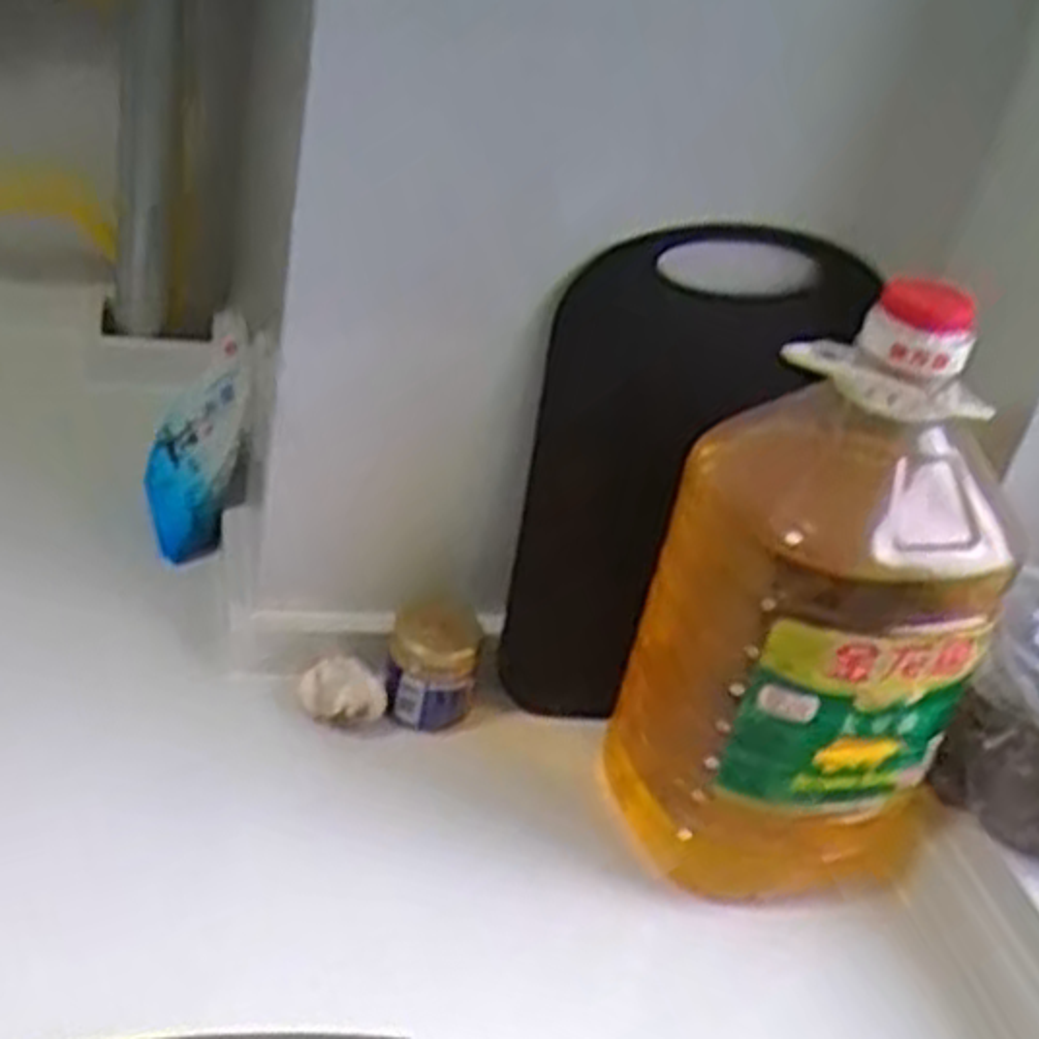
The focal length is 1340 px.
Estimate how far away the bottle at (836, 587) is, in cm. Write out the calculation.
Opposite edges: (923, 275), (737, 899)
Real size: about 34.6 cm
Size in pixels = sqrt((923 - 737)^2 + (899 - 275)^2) = 651 px
Depth = focal length * real size / size in pixels = 1340 * 34.6 / 651 = 71.2 cm
